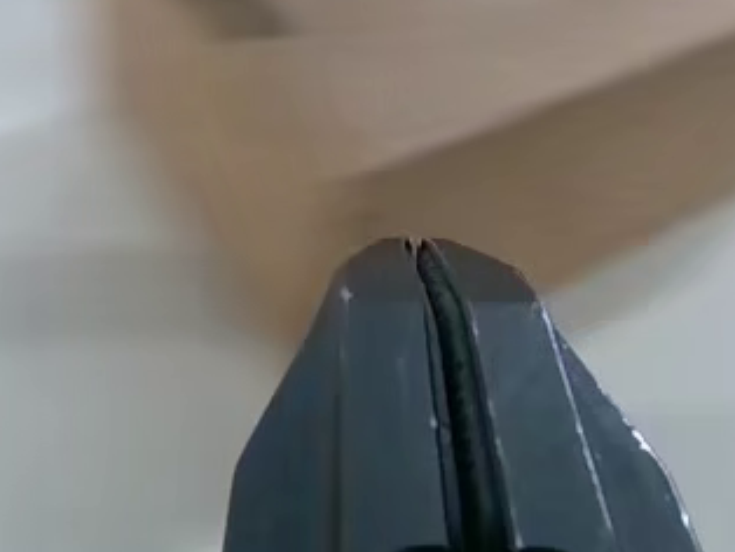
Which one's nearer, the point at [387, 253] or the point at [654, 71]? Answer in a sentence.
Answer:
The point at [387, 253] and the point at [654, 71] differ in depth, and the closer of them is the point at [387, 253].
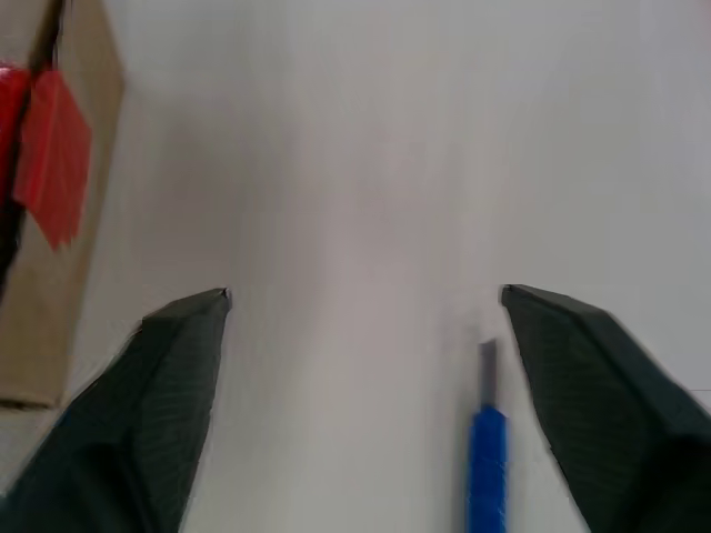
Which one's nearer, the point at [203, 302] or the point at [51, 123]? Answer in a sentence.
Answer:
The point at [203, 302] and the point at [51, 123] differ in depth, and the closer of them is the point at [203, 302].
